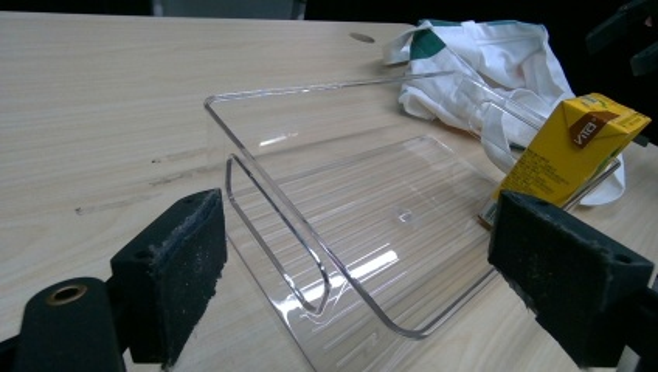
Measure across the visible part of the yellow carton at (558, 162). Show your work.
True size ≈ 4.0 cm
Opposite edges: (534, 139), (582, 185)
Size in pixels = √((582 - 534)² + (185 - 139)²) = 66 px
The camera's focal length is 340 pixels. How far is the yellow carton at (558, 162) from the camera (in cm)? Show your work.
Distance from the camera = focal length · true size / size in pixels = 340 · 4.0 / 66 = 20.6 cm
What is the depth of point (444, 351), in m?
0.19
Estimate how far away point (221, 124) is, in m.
0.18
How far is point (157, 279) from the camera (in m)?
0.06
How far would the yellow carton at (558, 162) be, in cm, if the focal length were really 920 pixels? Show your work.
Distance from the camera = focal length · true size / size in pixels = 920 · 4.0 / 66 = 55.8 cm
